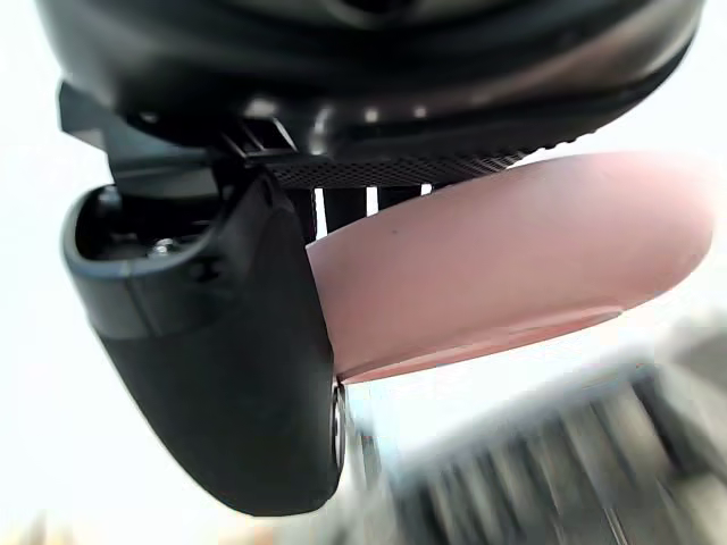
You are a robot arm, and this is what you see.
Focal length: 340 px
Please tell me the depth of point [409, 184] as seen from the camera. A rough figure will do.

8 cm

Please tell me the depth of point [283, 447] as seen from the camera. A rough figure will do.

7 cm

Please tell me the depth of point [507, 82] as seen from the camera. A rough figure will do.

5 cm

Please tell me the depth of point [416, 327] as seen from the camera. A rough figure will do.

7 cm

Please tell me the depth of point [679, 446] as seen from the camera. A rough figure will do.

18 cm

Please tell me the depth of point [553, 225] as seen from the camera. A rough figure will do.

7 cm

